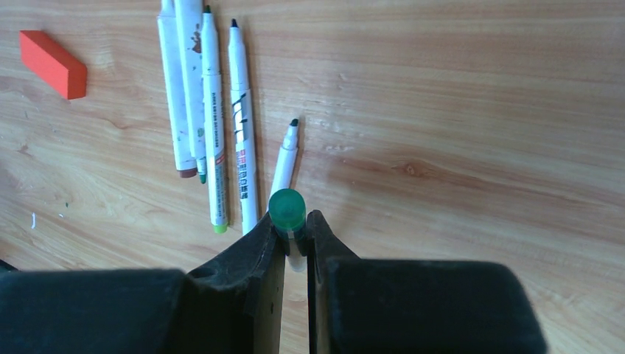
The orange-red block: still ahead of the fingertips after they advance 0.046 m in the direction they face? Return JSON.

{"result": true}

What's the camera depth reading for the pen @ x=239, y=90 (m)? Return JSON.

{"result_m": 0.160}

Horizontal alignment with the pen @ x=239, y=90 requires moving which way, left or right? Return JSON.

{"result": "left"}

